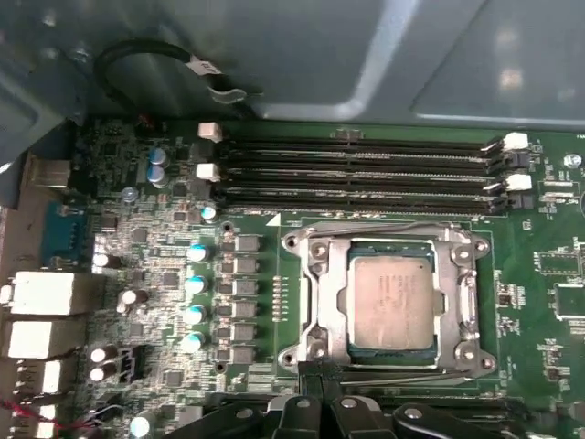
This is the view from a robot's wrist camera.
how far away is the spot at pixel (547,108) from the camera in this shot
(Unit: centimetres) 17.3 cm
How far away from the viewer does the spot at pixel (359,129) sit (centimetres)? 18.9 cm
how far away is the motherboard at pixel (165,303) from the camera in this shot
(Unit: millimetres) 174 mm
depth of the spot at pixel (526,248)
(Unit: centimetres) 18.1 cm
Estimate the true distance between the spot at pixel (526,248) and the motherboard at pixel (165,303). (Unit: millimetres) 181 mm
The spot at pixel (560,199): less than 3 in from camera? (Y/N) N
